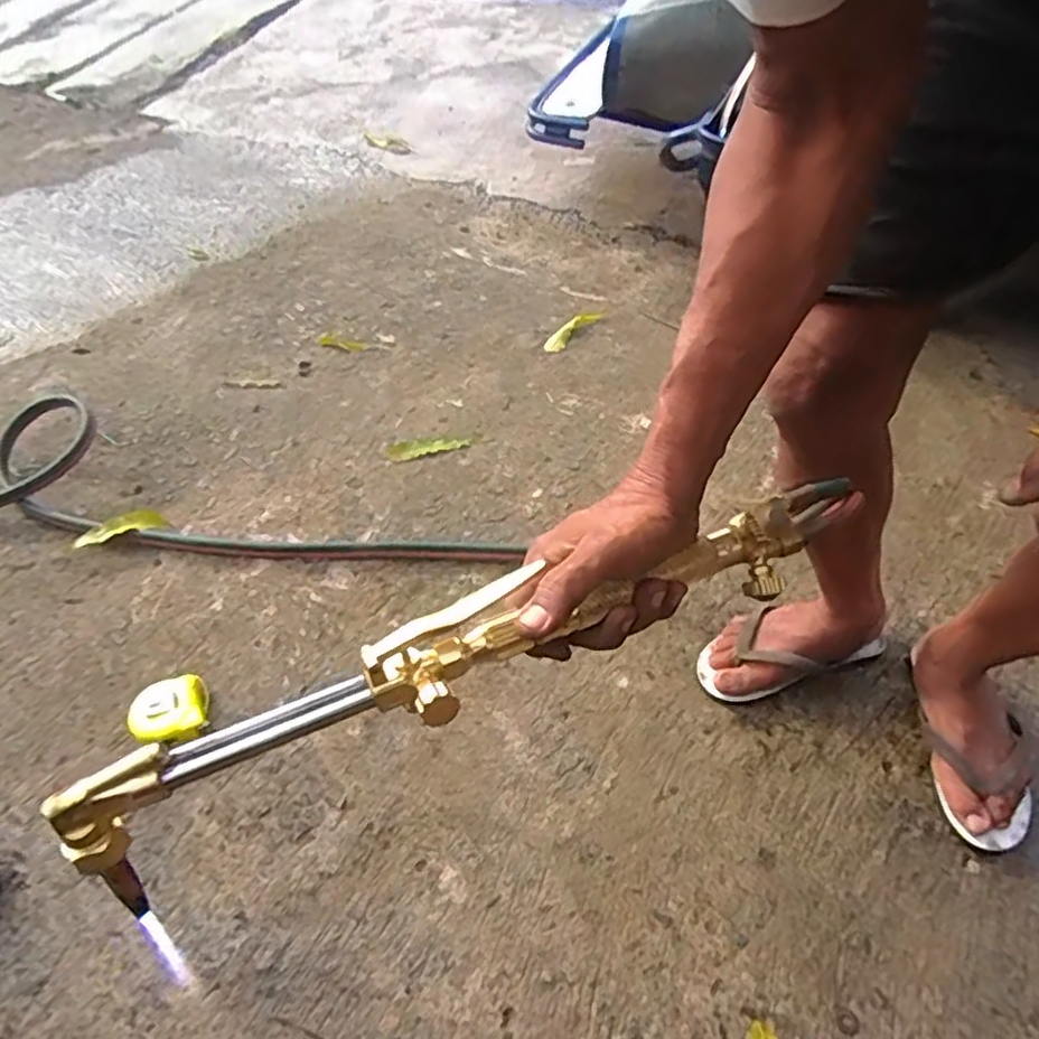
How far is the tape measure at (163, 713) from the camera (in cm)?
79.1
